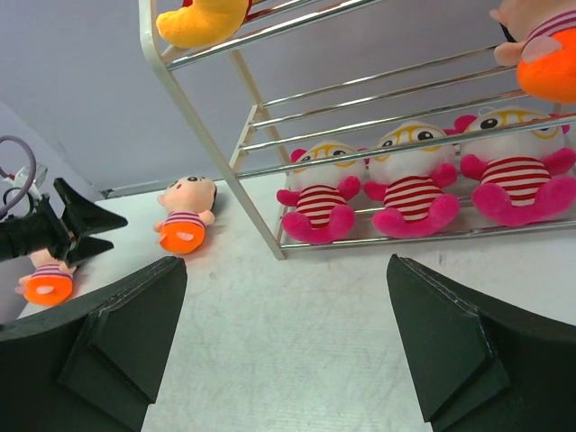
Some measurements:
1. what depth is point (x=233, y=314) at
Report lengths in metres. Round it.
0.57 metres
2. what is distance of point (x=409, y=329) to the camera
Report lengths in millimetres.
124 millimetres
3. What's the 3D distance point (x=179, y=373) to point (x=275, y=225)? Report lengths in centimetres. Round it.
28 centimetres
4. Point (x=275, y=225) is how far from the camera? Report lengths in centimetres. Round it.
62 centimetres
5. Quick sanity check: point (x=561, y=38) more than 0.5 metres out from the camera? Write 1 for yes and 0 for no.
0
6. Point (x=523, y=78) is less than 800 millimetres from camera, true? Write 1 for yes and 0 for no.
1
